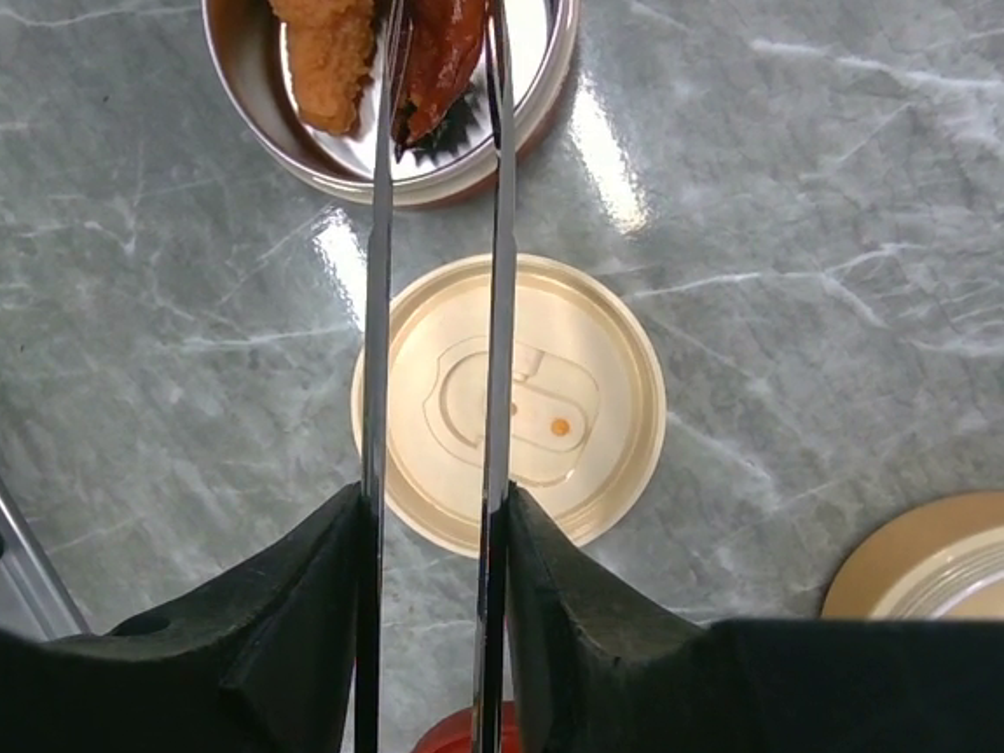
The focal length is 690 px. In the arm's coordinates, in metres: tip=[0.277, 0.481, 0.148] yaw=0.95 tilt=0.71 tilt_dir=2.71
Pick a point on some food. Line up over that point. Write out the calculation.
Food: at (330, 35)
Going straight down, the gripper lands at: (501, 405)
Gap right in the picture ≈ -0.052 m
Gap up in the picture ≈ 0.128 m
Picture right, in the arm's axes = (cos(yaw), sin(yaw)) = (cos(0.95), sin(0.95)) = (0.582, 0.813)
Picture up, in the arm's axes = (-sin(yaw), cos(yaw)) = (-0.813, 0.582)
Move = gap right * picture right + gap up * picture up = -0.052 * (0.582, 0.813) + 0.128 * (-0.813, 0.582) = (-0.134, 0.032) m
Target = tip + move = (0.277, 0.481) + (-0.134, 0.032) = (0.143, 0.513) m
Length of the move = sqrt((-0.134)^2 + 0.032^2) = 0.138 m
Lined up before the move (within 0.02 m)? 0.138 >= 0.02, so no
